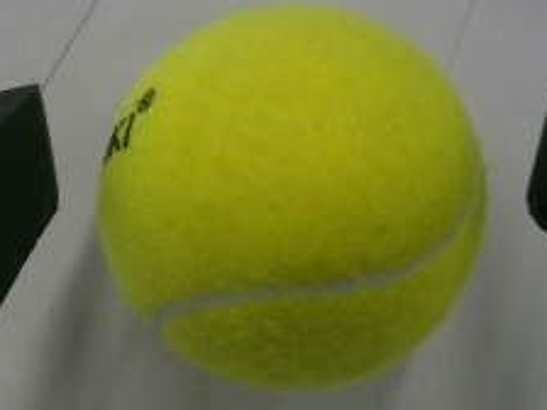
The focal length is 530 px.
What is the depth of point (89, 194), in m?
0.13
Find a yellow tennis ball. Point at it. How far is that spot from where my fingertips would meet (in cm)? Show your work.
Where the fingertips would meet: at (282, 133), depth ~ 10.8 cm
Yellow tennis ball: at (294, 196), depth ~ 6.6 cm
Forward = object depth - fingertip depth = 6.6 - 10.8 = -4.2 cm
Right of the fingertips ~ 0.0 cm
Down from the fingertips ~ 1.0 cm
Total distance = sqrt(forward**2 + right**2 + down**2) = sqrt((-4.2)**2 + 0.0**2 + 1.0**2) = 4.3 cm
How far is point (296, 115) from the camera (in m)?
0.07
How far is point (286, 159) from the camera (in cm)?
6.7
